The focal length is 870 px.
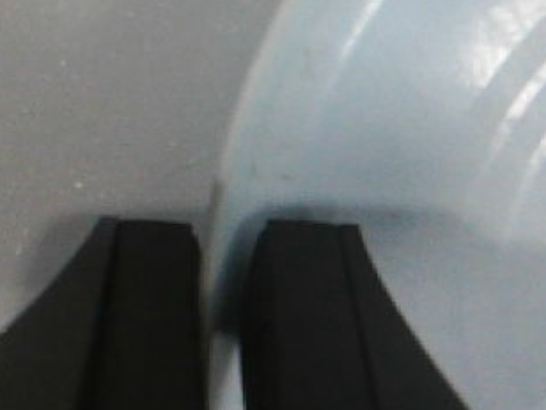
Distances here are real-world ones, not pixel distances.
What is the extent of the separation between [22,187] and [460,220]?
0.061 meters

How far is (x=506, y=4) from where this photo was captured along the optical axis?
112mm

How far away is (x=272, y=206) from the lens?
121 millimetres

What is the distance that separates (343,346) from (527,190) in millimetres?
45

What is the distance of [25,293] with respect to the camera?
124 millimetres

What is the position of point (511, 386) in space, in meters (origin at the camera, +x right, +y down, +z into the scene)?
(0.035, 0.026, 0.135)

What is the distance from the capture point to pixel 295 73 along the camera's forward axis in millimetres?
113

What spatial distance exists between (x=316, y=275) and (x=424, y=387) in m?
0.021

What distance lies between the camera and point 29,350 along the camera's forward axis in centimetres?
8.5

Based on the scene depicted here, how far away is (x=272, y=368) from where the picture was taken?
8.8cm

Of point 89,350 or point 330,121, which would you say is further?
point 330,121

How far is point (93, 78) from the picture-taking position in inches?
4.44

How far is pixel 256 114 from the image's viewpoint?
0.115 m

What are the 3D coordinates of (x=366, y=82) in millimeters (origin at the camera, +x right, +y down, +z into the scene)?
(12, -16, 115)

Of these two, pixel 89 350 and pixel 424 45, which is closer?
pixel 89 350

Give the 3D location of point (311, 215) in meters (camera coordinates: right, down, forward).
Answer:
(0.005, 0.001, 0.122)

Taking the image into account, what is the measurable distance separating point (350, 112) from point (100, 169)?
0.114 feet

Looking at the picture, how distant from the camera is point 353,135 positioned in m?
0.118

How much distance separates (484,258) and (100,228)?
0.054 metres

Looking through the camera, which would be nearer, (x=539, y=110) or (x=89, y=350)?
(x=89, y=350)
